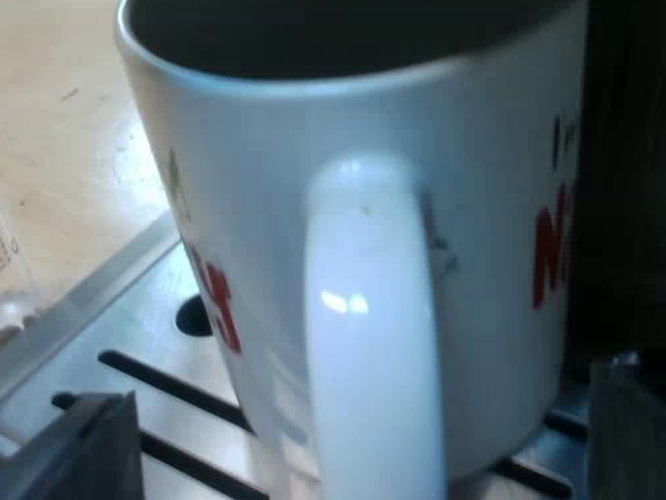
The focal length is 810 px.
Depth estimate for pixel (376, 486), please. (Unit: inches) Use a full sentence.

Pixel (376, 486) lies at roughly 4.0 in from the camera.

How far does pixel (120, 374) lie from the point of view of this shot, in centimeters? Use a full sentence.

The z-distance from the camera to pixel (120, 374) is 20.7 cm.

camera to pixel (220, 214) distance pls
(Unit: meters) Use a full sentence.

Measured from the camera, pixel (220, 214) is 0.130 m away.

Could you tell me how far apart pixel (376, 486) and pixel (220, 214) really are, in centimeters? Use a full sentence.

The distance of pixel (376, 486) from pixel (220, 214) is about 5.1 cm.

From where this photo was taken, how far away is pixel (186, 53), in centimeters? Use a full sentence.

Pixel (186, 53) appears at a camera distance of 12.5 cm.

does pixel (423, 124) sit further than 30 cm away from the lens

nope

